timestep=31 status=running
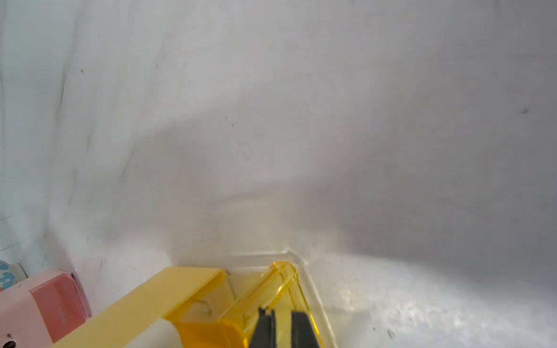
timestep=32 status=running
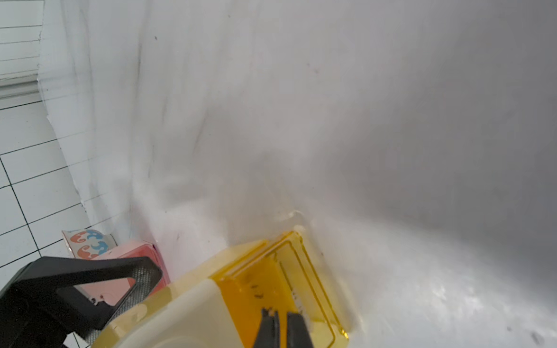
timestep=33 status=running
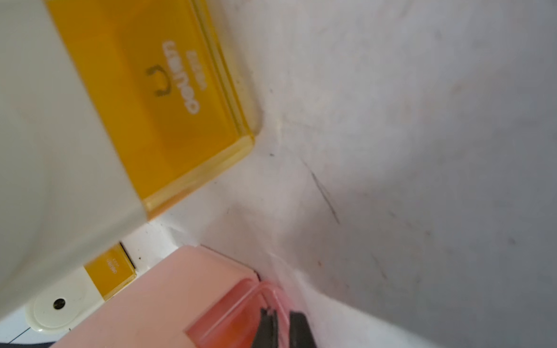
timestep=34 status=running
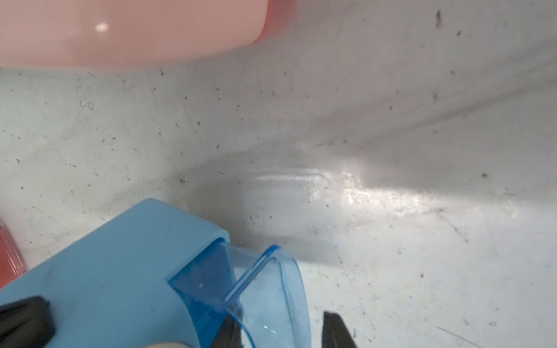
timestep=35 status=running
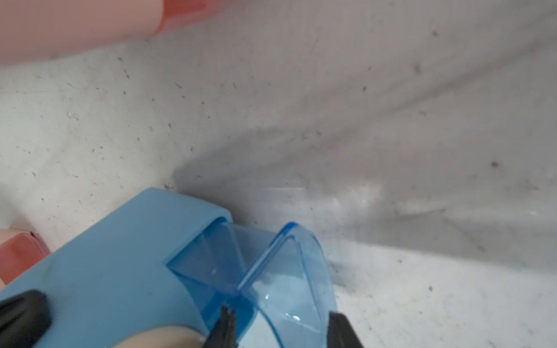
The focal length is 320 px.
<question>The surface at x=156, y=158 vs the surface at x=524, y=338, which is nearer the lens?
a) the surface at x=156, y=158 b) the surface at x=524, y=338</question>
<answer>b)</answer>
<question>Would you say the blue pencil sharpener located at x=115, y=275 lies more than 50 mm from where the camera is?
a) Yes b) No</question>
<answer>a)</answer>
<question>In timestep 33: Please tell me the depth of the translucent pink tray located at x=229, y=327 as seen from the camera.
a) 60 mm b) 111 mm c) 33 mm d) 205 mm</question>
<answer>b)</answer>
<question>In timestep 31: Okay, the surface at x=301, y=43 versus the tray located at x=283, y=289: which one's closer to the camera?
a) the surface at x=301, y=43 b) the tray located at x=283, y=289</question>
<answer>a)</answer>
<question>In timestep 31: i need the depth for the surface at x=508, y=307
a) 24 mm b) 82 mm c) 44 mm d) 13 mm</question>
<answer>b)</answer>
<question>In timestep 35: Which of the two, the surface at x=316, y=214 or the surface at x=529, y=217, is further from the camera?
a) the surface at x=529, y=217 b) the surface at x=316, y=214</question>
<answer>b)</answer>
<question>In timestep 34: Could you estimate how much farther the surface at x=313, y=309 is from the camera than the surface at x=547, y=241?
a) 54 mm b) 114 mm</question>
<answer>a)</answer>
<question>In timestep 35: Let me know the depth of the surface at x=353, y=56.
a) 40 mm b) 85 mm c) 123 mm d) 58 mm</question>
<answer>b)</answer>
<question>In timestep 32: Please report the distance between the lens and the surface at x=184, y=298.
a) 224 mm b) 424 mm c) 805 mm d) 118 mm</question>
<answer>d)</answer>
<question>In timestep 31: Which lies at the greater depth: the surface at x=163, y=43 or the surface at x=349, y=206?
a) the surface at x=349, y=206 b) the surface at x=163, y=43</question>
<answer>b)</answer>
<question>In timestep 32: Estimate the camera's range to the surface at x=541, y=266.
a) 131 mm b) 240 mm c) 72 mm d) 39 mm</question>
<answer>c)</answer>
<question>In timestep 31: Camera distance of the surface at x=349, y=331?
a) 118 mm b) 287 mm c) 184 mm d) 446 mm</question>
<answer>a)</answer>
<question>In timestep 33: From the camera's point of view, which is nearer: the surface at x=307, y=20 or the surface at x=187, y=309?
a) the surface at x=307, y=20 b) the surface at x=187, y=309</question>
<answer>a)</answer>
